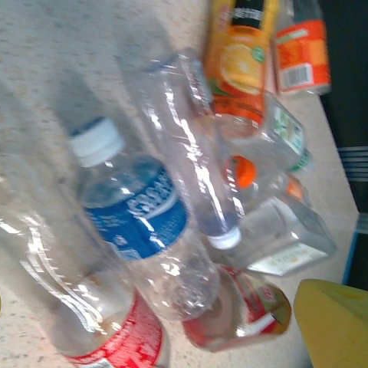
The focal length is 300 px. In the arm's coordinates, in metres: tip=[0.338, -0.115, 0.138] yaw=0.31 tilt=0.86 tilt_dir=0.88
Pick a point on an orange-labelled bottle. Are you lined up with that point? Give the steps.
Orange-labelled bottle: at (238, 65)
Going straight down, the gripper lands at: (5, 230)
Gap right in the image: about 0.176 m
Gap up in the image: about 0.129 m
Image right, in the arm's axes = (cos(yaw), sin(yaw)) = (cos(0.31), sin(0.31)) = (0.952, 0.305)
Image up, in the arm's axes = (-sin(yaw), cos(yaw)) = (-0.305, 0.952)
Move = gap right * image right + gap up * image up = 0.176 * (0.952, 0.305) + 0.129 * (-0.305, 0.952) = (0.128, 0.176) m
New position = tip + move = (0.338, -0.115) + (0.128, 0.176) = (0.466, 0.061) m
Length of the move = sqrt(0.128^2 + 0.176^2) = 0.218 m
Lined up (within 0.02 m)? 0.218 >= 0.02, so no
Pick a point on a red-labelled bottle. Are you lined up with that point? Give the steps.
Red-labelled bottle: at (118, 349)
Going straight down, the gripper lands at: (5, 230)
Gap right in the image: about 0.041 m
Gap up in the image: about -0.066 m
Image right, in the arm's axes = (cos(yaw), sin(yaw)) = (cos(0.31), sin(0.31)) = (0.952, 0.305)
Image up, in the arm's axes = (-sin(yaw), cos(yaw)) = (-0.305, 0.952)
Move = gap right * image right + gap up * image up = 0.041 * (0.952, 0.305) + (-0.066) * (-0.305, 0.952) = (0.059, -0.050) m
New position = tip + move = (0.338, -0.115) + (0.059, -0.050) = (0.397, -0.165) m
Length of the move = sqrt(0.059^2 + (-0.050)^2) = 0.077 m
Lined up (within 0.02 m)? 0.077 >= 0.02, so no
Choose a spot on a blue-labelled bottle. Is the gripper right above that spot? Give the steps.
Blue-labelled bottle: at (135, 219)
Going straight down, the gripper lands at: (5, 230)
Gap right in the image: about 0.056 m
Gap up in the image: about 0.008 m
Image right, in the arm's axes = (cos(yaw), sin(yaw)) = (cos(0.31), sin(0.31)) = (0.952, 0.305)
Image up, in the arm's axes = (-sin(yaw), cos(yaw)) = (-0.305, 0.952)
Move = gap right * image right + gap up * image up = 0.056 * (0.952, 0.305) + 0.008 * (-0.305, 0.952) = (0.051, 0.025) m
New position = tip + move = (0.338, -0.115) + (0.051, 0.025) = (0.389, -0.090) m
Length of the move = sqrt(0.051^2 + 0.025^2) = 0.057 m
Lined up (within 0.02 m)? 0.057 >= 0.02, so no
